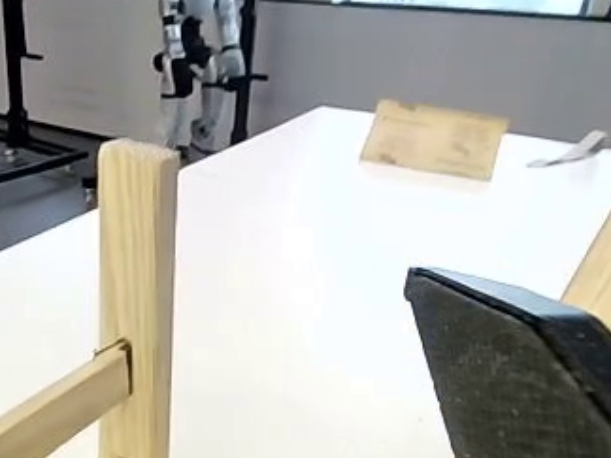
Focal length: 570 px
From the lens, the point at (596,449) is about 0.062 m away.
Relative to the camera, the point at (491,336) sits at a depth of 0.079 m.
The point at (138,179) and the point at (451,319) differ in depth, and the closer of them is the point at (451,319).
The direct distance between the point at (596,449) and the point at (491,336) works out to 0.019 m.
